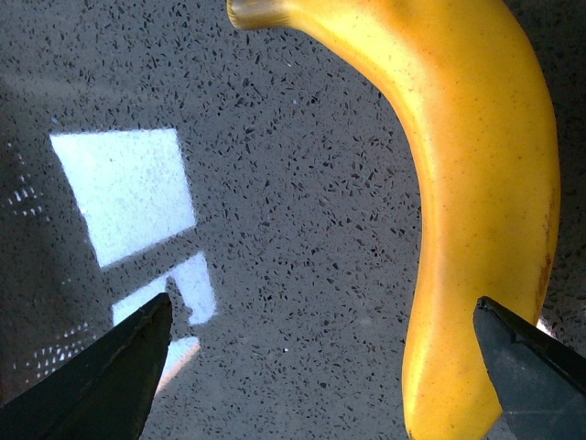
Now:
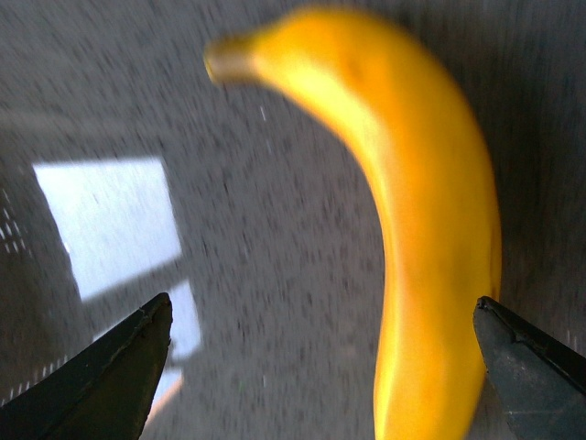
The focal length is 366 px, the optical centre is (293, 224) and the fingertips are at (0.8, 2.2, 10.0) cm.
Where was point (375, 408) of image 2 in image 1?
[405, 385]
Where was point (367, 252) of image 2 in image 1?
[401, 218]
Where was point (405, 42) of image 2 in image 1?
out of view
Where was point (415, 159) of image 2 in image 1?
[467, 110]
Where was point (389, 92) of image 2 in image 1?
[440, 31]
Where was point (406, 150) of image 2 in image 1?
[458, 101]
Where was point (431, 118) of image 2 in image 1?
[490, 62]
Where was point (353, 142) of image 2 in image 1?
[392, 93]
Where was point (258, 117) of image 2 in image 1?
[284, 68]
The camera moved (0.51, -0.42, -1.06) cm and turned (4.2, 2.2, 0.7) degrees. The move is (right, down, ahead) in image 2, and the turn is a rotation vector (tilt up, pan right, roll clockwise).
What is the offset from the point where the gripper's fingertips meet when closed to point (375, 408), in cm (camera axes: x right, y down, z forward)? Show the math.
Same point in image 1: (405, 385)
Lens distortion: small
Without the rotation = (405, 385) rotated by (-4.2, -2.2, -0.7) degrees = (396, 415)
Shift in x = 396 − 375 = 21 px
Pixels from centre = 396 − 293 = 103 px
Depth = (focal length × move right − pixels from centre × move ahead) ÷ shift = (366 × 0.51 − 103 × (-1.06)) ÷ 21 = (186.66 − (-109.18)) ÷ 21 = 295.84 ÷ 21 = 14.1 cm
Right of the camera = (x − centre x) × depth ÷ focal length = (375 − 293) × 14.1 ÷ 366 = 3.2 cm
Down from the camera = (y − centre y) × depth ÷ focal length = (408 − 224) × 14.1 ÷ 366 = 7.1 cm
From the fingertips = (right, down, depth) − fingertips = (3.2, 7.1, 14.1) − (0.8, 2.2, 10.0) = (2.4, 4.9, 4.1) cm
Between the fingers? no
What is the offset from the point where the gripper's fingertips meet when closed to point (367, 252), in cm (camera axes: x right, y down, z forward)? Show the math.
Same point in image 1: (401, 218)
Lens distortion: small
Without the rotation = (401, 218) rotated by (-4.2, -2.2, -0.7) degrees = (386, 244)
Shift in x = 386 − 367 = 19 px
Pixels from centre = 386 − 293 = 93 px
Depth = (focal length × move right − pixels from centre × move ahead) ÷ shift = (366 × 0.51 − 93 × (-1.06)) ÷ 19 = (186.66 − (-98.58)) ÷ 19 = 285.24 ÷ 19 = 15.0 cm
Right of the camera = (x − centre x) × depth ÷ focal length = (367 − 293) × 15.0 ÷ 366 = 3.0 cm
Down from the camera = (y − centre y) × depth ÷ focal length = (252 − 224) × 15.0 ÷ 366 = 1.1 cm
From the fingertips = (right, down, depth) − fingertips = (3.0, 1.1, 15.0) − (0.8, 2.2, 10.0) = (2.2, -1.1, 5.0) cm
Between the fingers? no
